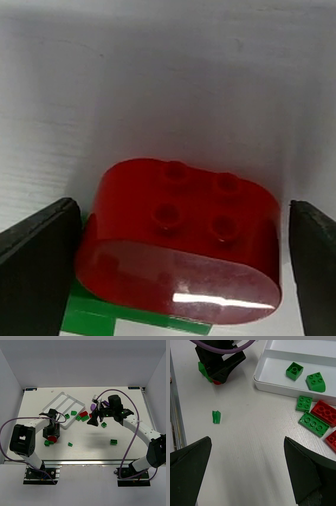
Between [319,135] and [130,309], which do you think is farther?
[130,309]

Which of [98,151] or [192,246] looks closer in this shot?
[192,246]

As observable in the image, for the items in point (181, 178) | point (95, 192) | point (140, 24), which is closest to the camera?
point (140, 24)

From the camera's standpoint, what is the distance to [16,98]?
140mm

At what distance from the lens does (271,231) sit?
0.140 m

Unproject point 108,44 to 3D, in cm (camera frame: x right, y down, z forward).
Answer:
(-1.5, -3.2, 12.1)

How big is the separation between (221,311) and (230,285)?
1.4 cm

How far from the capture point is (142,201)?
13.4cm

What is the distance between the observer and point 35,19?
0.392 ft

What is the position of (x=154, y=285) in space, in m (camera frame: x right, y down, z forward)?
(-0.004, 0.035, 0.139)

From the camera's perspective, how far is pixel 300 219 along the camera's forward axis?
0.420 feet

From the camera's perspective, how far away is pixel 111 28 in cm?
11.8

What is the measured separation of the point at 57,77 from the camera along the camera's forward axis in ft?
0.432

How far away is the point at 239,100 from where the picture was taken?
0.127 m

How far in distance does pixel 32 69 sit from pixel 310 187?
0.299 feet

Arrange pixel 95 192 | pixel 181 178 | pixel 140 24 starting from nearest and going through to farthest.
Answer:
pixel 140 24, pixel 181 178, pixel 95 192

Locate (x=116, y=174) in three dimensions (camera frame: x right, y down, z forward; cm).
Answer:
(-1.6, 0.2, 14.8)

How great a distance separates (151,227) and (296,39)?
2.44 inches

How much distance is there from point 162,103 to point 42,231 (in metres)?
0.047

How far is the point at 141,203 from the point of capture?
133 millimetres

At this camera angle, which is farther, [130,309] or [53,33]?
[130,309]

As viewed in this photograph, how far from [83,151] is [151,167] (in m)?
0.023

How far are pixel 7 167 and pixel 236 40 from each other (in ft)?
0.302
